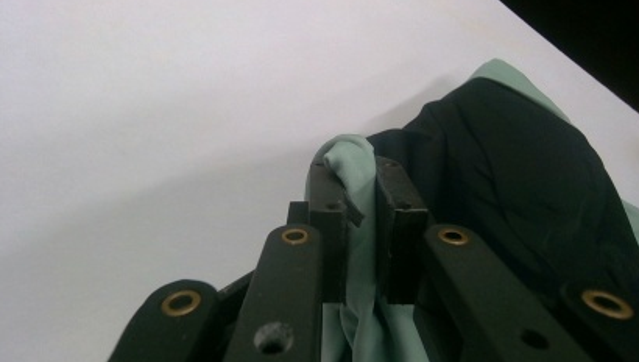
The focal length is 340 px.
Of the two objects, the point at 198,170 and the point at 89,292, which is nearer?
the point at 89,292

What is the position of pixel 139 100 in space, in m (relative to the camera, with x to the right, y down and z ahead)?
(-0.113, -0.050, 0.210)

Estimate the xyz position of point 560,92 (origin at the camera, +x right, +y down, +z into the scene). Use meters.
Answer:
(0.299, -0.109, 0.418)

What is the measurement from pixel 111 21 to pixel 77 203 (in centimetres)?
14.4

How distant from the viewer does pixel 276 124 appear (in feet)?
0.785

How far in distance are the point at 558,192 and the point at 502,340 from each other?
9.99 inches

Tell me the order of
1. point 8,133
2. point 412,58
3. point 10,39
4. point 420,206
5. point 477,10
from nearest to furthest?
point 420,206 → point 8,133 → point 10,39 → point 412,58 → point 477,10

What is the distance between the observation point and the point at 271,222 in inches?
7.84

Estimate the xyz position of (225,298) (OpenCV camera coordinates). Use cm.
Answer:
(-1.9, 2.4, 6.8)

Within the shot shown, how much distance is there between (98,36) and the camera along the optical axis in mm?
226

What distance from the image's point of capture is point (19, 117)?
0.180m

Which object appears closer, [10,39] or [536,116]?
[10,39]

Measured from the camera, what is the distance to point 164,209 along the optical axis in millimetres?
181

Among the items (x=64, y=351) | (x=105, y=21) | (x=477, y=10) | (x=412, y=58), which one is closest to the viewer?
(x=64, y=351)

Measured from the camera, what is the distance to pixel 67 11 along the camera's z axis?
0.228m

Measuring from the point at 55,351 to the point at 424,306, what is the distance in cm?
15.0

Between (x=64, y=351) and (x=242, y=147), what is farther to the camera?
(x=242, y=147)

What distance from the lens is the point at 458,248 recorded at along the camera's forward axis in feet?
0.233

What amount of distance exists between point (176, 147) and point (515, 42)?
45.7cm

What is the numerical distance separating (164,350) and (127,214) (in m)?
0.146

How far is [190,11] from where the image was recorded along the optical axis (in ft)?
0.886

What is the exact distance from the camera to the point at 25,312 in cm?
14.0

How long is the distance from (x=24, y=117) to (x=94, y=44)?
0.070 metres
